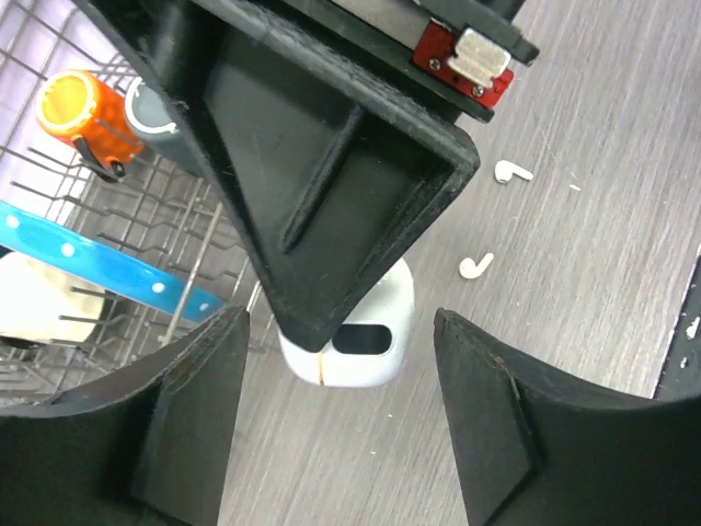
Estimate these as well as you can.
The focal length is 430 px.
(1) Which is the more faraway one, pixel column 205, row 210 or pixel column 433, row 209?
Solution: Of the pair pixel column 205, row 210 and pixel column 433, row 209, the one farther out is pixel column 205, row 210.
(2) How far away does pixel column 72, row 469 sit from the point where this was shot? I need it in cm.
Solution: Pixel column 72, row 469 is at a depth of 5.5 cm.
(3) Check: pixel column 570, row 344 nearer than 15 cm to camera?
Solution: nope
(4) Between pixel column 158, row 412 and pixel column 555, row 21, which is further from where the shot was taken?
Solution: Given pixel column 555, row 21 and pixel column 158, row 412, the farther one from the lens is pixel column 555, row 21.
